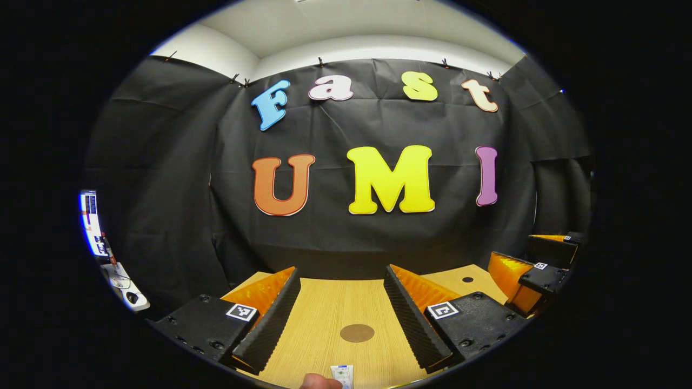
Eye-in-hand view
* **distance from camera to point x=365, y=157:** 64 cm.
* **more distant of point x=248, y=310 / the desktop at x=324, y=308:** The desktop at x=324, y=308.
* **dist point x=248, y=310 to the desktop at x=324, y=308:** 49 cm.
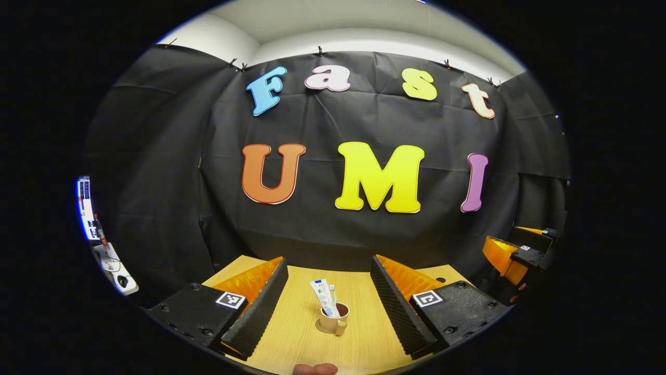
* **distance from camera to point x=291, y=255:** 65 cm.
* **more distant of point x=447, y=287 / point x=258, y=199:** Point x=258, y=199.
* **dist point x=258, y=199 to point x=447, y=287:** 71 cm.
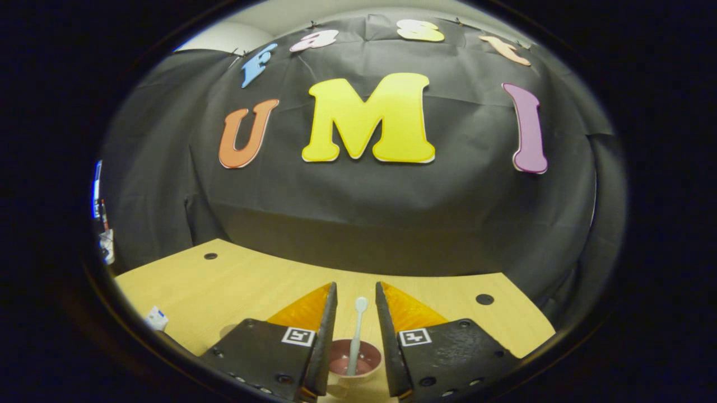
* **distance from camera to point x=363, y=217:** 44 cm.
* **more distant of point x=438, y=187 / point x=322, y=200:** Point x=322, y=200.
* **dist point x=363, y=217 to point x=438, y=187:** 20 cm.
